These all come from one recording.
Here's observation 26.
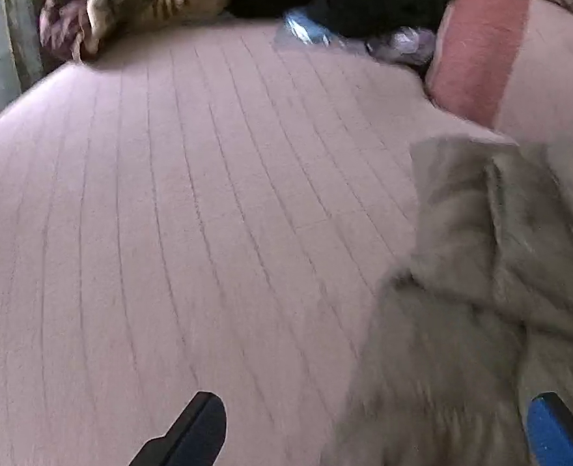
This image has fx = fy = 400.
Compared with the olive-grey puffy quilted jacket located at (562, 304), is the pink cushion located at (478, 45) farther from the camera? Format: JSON {"answer": true}
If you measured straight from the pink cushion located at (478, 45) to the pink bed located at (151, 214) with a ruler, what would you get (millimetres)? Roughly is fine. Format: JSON {"answer_mm": 483}
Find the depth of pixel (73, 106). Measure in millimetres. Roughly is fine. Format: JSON {"answer_mm": 454}
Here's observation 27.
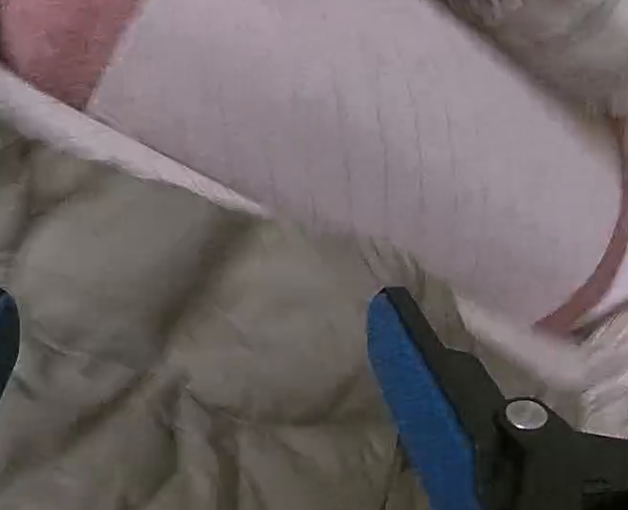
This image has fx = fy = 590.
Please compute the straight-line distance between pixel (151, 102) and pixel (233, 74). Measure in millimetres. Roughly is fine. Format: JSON {"answer_mm": 69}
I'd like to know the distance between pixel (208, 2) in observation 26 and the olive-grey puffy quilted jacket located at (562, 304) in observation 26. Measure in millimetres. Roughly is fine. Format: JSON {"answer_mm": 657}
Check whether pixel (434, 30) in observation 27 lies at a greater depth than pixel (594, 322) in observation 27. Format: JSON {"answer": false}
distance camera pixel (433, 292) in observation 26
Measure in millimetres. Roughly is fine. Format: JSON {"answer_mm": 247}
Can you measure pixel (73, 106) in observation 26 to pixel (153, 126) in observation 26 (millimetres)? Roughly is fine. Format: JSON {"answer_mm": 148}
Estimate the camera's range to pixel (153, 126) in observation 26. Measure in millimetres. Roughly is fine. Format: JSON {"answer_mm": 418}
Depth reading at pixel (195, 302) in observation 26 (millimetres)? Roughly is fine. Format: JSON {"answer_mm": 273}
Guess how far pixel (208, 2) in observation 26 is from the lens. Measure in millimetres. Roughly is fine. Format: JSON {"answer_mm": 587}
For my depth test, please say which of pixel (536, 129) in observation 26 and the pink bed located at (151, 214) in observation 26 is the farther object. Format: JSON {"answer": "pixel (536, 129) in observation 26"}
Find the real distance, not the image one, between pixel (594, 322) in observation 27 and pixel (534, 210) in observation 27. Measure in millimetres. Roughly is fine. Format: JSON {"answer_mm": 320}
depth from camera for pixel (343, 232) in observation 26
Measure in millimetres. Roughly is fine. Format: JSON {"answer_mm": 329}
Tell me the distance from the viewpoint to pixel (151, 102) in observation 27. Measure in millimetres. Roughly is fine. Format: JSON {"answer_mm": 433}
